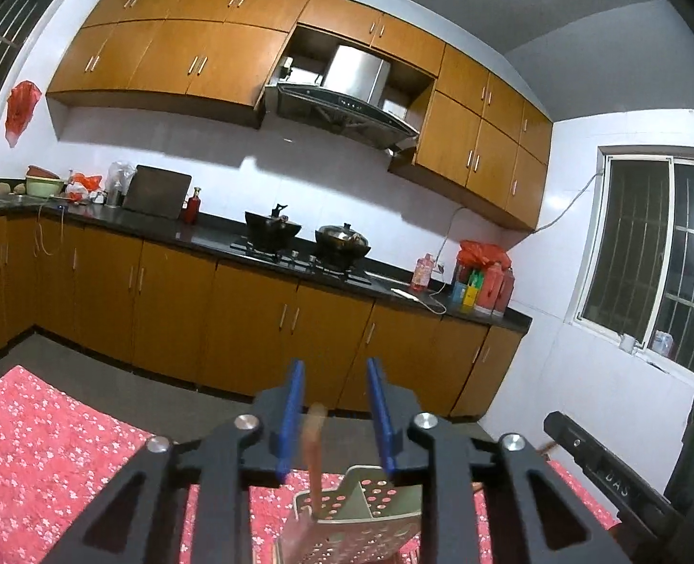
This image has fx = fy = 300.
Measured in 3D, the distance from point (426, 382) to point (481, 369) is 42 centimetres.
Seen from the camera, point (426, 382) lies at a depth of 162 centimetres.
In this image, the depth of point (481, 369) is roughly 170 centimetres.
Point (429, 342) appears at a camera distance of 155 centimetres.
The distance from point (456, 305) to point (517, 234) is 88 centimetres.
